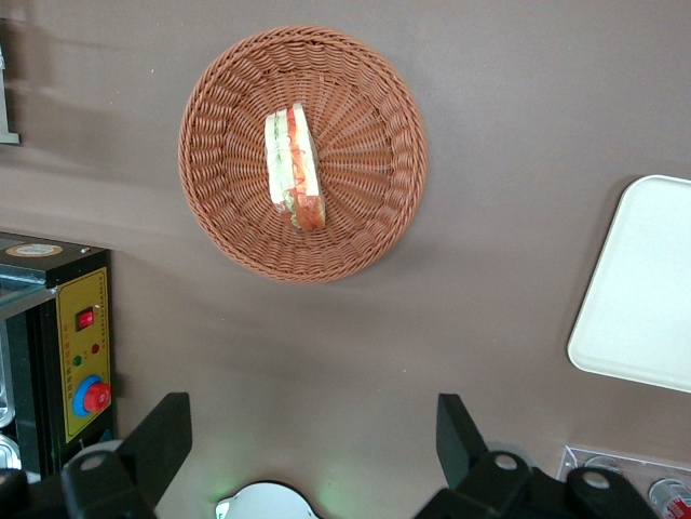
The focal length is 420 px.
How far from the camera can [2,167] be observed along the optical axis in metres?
0.58

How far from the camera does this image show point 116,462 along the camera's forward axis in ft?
0.35

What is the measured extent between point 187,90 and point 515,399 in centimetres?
61.4

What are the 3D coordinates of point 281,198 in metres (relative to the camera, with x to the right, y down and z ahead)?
(-0.069, -0.068, 0.429)

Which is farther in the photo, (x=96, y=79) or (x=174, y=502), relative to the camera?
(x=174, y=502)

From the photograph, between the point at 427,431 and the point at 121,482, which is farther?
the point at 427,431

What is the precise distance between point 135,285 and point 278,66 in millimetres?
371

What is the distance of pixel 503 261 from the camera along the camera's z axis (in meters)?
0.55

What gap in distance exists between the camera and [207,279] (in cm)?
59.9

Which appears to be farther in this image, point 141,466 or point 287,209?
point 287,209

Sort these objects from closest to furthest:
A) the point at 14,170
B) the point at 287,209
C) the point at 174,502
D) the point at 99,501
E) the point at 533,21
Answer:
the point at 99,501, the point at 287,209, the point at 533,21, the point at 14,170, the point at 174,502

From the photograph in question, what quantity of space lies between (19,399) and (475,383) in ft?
1.97

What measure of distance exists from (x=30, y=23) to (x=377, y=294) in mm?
562

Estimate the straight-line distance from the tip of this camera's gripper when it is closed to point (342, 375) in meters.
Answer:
0.47

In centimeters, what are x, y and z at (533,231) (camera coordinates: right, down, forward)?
(23.7, -4.2, 53.4)

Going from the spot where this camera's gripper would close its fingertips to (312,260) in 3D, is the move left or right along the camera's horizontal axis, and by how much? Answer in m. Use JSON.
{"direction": "left", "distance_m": 0.034}

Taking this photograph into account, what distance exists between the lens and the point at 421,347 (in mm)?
594

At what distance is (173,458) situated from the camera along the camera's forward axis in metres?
0.13

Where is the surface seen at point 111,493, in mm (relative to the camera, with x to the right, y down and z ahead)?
(-53, 51, 93)

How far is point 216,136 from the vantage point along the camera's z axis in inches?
20.71

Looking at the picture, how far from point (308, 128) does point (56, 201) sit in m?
0.39

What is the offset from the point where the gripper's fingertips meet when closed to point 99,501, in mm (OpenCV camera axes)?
(-41, -2, -74)

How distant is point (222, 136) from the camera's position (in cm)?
53.3

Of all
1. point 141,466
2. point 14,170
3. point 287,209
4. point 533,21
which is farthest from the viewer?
point 14,170

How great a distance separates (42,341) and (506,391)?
2.002 feet

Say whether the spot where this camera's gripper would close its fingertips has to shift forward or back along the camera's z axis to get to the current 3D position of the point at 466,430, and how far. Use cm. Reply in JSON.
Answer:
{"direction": "back", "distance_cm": 4.4}

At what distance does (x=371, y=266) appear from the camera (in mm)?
569
